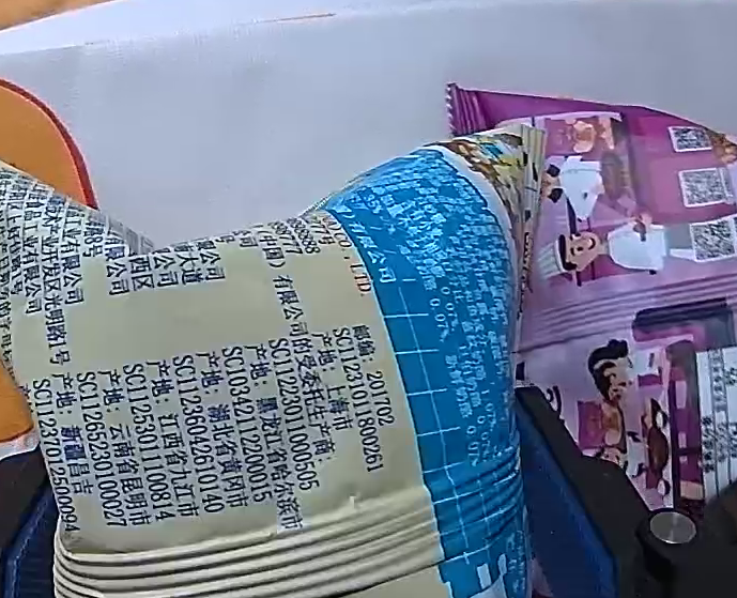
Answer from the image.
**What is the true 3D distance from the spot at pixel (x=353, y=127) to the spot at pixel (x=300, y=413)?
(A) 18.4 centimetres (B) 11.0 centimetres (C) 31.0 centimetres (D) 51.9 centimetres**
B

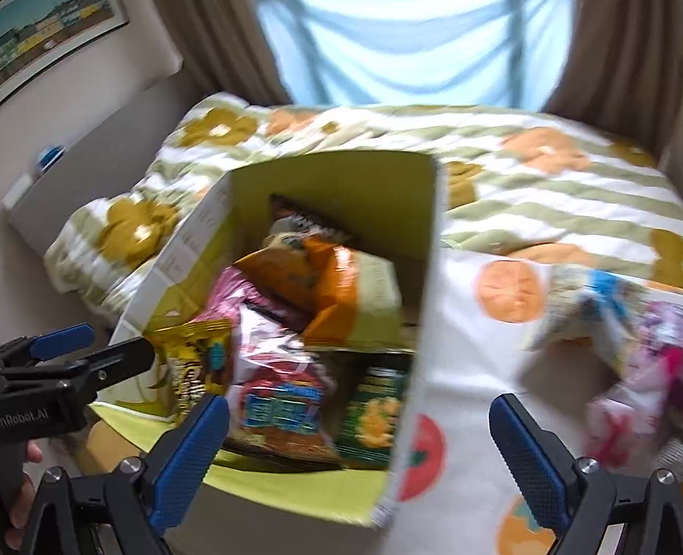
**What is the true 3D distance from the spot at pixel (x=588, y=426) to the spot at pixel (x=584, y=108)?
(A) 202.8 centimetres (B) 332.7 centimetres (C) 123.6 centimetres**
C

